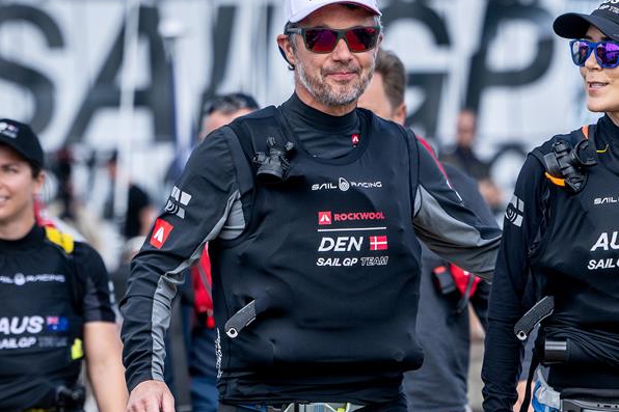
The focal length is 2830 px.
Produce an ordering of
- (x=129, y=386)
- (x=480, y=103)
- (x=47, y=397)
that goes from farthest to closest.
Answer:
(x=480, y=103)
(x=47, y=397)
(x=129, y=386)

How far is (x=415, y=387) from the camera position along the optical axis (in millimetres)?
12097

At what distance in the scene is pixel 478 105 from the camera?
36.6 metres

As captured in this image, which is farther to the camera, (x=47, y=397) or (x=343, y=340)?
(x=47, y=397)

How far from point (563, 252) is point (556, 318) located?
26 centimetres

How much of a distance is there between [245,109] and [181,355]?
1.53 m

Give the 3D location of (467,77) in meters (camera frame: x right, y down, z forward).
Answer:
(2.05, -1.67, 36.65)

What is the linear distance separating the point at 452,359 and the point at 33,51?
76.2 feet

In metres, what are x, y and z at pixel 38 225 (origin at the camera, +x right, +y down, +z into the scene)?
(-1.18, 0.09, 12.37)

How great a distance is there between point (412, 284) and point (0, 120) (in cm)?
373

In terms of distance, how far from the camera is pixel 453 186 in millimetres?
11891

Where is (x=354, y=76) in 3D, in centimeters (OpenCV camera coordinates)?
(15, -43, 935)

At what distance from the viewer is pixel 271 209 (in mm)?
8987

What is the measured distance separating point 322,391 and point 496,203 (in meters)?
19.3

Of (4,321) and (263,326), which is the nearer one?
(263,326)

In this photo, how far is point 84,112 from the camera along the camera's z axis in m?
34.6

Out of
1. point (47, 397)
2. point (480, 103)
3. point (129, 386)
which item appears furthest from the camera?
point (480, 103)

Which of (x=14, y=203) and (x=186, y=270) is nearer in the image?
(x=186, y=270)

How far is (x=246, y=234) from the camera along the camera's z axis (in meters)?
9.02

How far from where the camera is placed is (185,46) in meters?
35.2

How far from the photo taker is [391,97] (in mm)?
12937

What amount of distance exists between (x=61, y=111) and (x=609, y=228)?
1021 inches

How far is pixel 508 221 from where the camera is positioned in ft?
31.5
